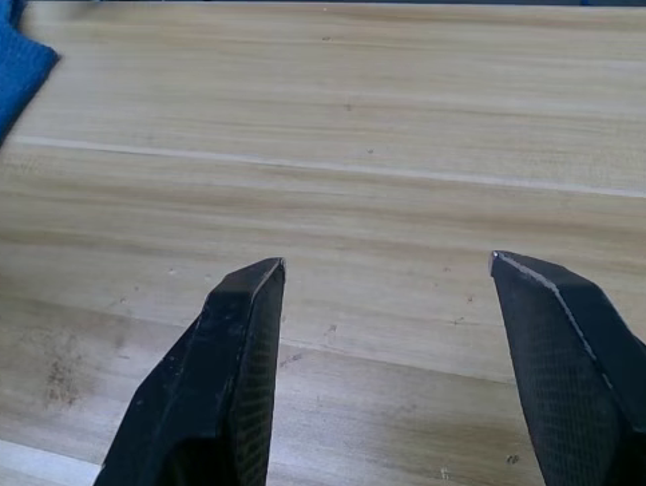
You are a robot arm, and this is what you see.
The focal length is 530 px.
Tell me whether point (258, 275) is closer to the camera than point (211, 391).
no
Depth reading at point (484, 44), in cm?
24.9 cm
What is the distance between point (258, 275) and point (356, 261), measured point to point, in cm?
12.7 cm
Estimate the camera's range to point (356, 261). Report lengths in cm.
21.3 cm
